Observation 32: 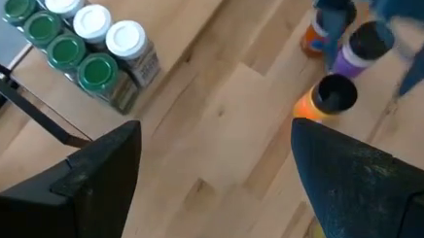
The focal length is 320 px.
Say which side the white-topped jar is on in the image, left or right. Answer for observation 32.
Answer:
left
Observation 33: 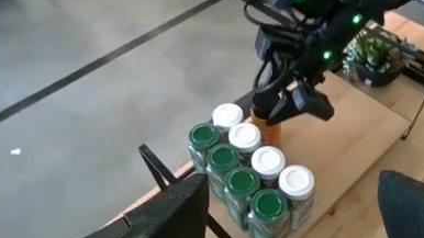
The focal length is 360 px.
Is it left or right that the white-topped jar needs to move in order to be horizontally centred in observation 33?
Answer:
left
